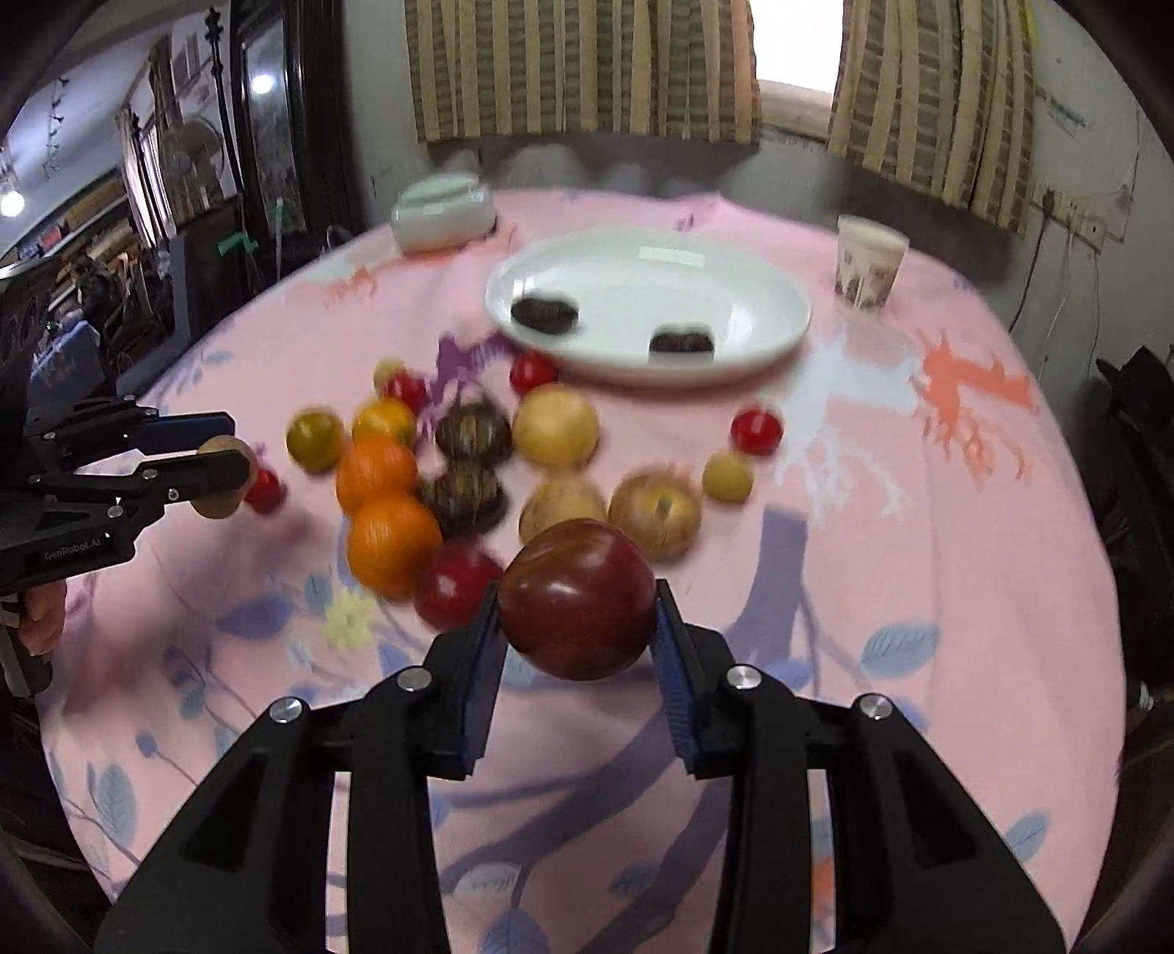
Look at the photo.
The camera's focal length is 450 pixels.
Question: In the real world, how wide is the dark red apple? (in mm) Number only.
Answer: 38

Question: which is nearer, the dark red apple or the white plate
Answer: dark red apple

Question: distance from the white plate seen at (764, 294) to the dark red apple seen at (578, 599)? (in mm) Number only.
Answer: 349

